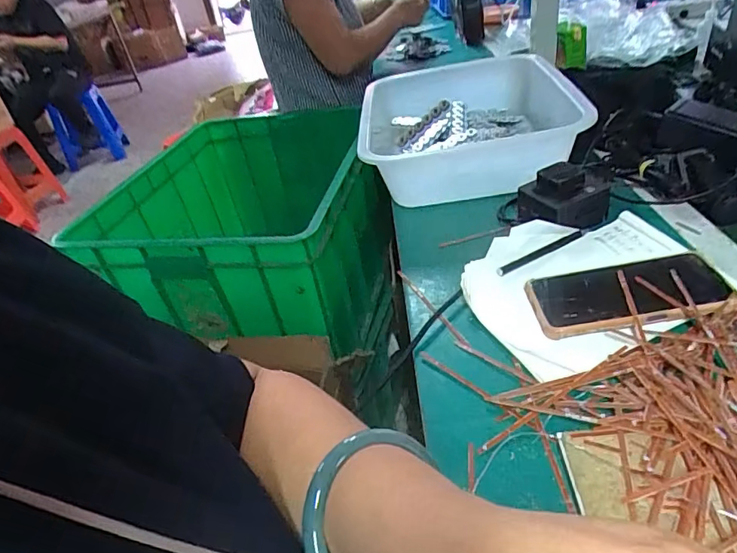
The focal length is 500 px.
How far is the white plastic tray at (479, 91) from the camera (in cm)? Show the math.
Opposite edges: (357, 150), (598, 112)
Physical size: about 36.7 cm
Apparent size = sqrt((598 - 357)^2 + (150 - 112)^2) = 244 px
Distance from the camera = focal length * physical size / apparent size = 500 * 36.7 / 244 = 75.2 cm
